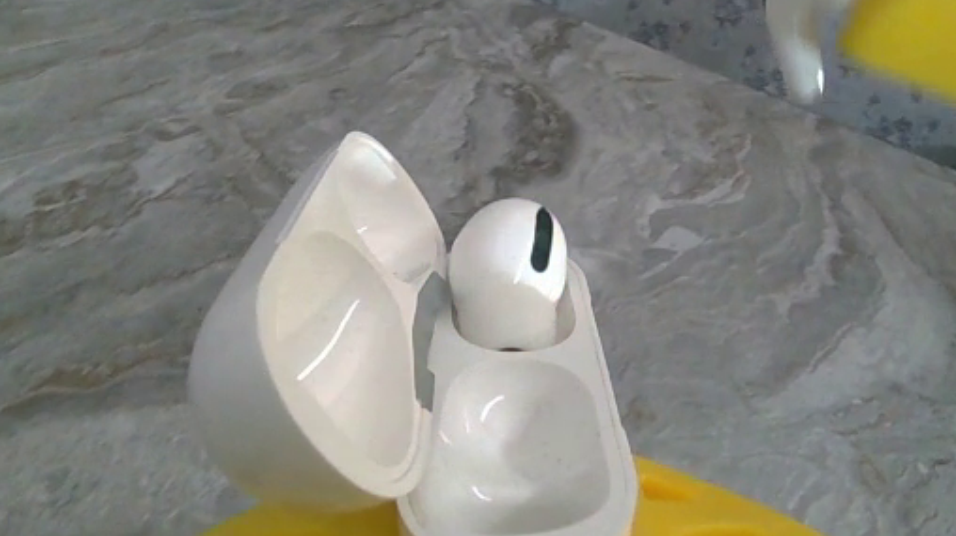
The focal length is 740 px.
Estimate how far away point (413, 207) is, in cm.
8.9
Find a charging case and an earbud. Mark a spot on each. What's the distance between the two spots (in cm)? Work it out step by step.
Charging case: pixel (509, 476), depth ≈ 6.7 cm
Earbud: pixel (509, 260), depth ≈ 8.0 cm
Gap in the image plane ≈ 1.9 cm
Depth gap = 8.0 - 6.7 = 1.3 cm
Total distance = √(gap in the image plane² + depth gap²) = √(1.9² + 1.3²) = 2.3 cm
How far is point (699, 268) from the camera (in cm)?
42.9
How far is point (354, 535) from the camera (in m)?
0.07
